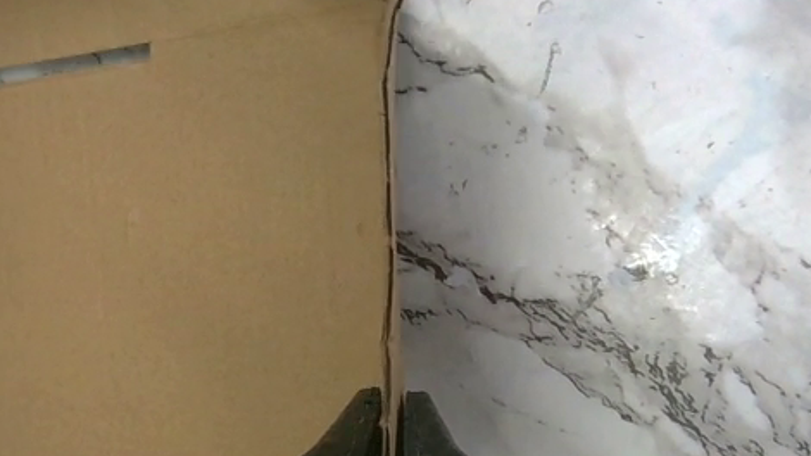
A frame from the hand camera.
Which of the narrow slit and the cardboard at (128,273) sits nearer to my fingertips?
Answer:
the cardboard
